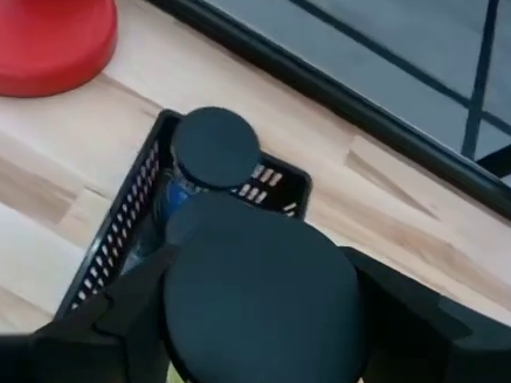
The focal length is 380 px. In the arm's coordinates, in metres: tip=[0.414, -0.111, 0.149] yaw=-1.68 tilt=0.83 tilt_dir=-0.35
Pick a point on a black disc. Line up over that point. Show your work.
Black disc: pixel (215, 147)
Spot straight below the gripper: (259, 261)
Error right in the picture ≈ 0.001 m
Error up in the picture ≈ 0.075 m
Picture right, in the arm's axes = (cos(yaw), sin(yaw)) = (cos(-1.68), sin(-1.68)) = (-0.109, -0.994)
Picture up, in the arm's axes = (-sin(yaw), cos(yaw)) = (0.994, -0.109)
Move = error right × picture right + error up × picture up = 0.001 × (-0.109, -0.994) + 0.075 × (0.994, -0.109) = (0.074, -0.009) m
Goal = tip + move = (0.414, -0.111) + (0.074, -0.009) = (0.488, -0.120) m
Distance to move = √(0.074² + (-0.009)²) = 0.075 m
Lined up before the move (within 0.02 m)? 0.075 ≥ 0.02, so no
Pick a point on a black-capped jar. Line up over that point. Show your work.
Black-capped jar: pixel (264, 310)
Spot straight below the gripper: (259, 261)
Error right in the picture ≈ -0.008 m
Error up in the picture ≈ -0.017 m
Picture right, in the arm's axes = (cos(yaw), sin(yaw)) = (cos(-1.68), sin(-1.68)) = (-0.109, -0.994)
Picture up, in the arm's axes = (-sin(yaw), cos(yaw)) = (0.994, -0.109)
Move = error right × picture right + error up × picture up = -0.008 × (-0.109, -0.994) + (-0.017) × (0.994, -0.109) = (-0.016, 0.010) m
Goal = tip + move = (0.414, -0.111) + (-0.016, 0.010) = (0.398, -0.101) m
Distance to move = √((-0.016)² + 0.010²) = 0.019 m
Lined up before the move (within 0.02 m)? 0.019 < 0.02, so yes
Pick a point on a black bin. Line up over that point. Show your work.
Black bin: pixel (129, 223)
Spot straight below the gripper: (259, 261)
Error right in the picture ≈ -0.037 m
Error up in the picture ≈ 0.057 m
Picture right, in the arm's axes = (cos(yaw), sin(yaw)) = (cos(-1.68), sin(-1.68)) = (-0.109, -0.994)
Picture up, in the arm's axes = (-sin(yaw), cos(yaw)) = (0.994, -0.109)
Move = error right × picture right + error up × picture up = -0.037 × (-0.109, -0.994) + 0.057 × (0.994, -0.109) = (0.061, 0.031) m
Goal = tip + move = (0.414, -0.111) + (0.061, 0.031) = (0.475, -0.080) m
Distance to move = √(0.061² + 0.031²) = 0.068 m
Lined up before the move (within 0.02 m)? 0.068 ≥ 0.02, so no
